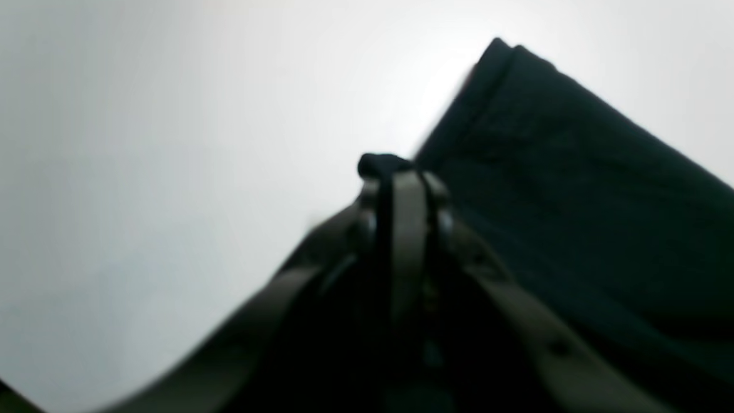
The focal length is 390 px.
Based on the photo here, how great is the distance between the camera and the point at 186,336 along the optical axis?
182 mm

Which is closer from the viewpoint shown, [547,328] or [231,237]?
[547,328]

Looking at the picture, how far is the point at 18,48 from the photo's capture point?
179 millimetres

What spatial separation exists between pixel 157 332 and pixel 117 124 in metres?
0.097

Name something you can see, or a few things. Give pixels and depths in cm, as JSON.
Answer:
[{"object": "shirt", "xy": [606, 211], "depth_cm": 18.1}]

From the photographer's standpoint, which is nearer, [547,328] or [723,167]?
[547,328]

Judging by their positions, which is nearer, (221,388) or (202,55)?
(221,388)

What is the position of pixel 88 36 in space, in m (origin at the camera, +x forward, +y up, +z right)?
(0.185, 0.076, -0.125)

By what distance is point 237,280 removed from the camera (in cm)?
18.3

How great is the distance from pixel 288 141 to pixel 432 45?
3.40 inches

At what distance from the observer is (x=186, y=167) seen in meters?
0.188

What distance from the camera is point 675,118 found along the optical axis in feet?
0.661

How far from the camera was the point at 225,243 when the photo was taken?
0.184 m

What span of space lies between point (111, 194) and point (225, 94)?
0.226 feet

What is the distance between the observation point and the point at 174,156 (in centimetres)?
18.8

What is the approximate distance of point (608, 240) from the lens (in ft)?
0.596

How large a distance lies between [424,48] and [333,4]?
4.9 centimetres

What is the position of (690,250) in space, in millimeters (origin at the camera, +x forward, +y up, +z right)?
(181, -22, 162)
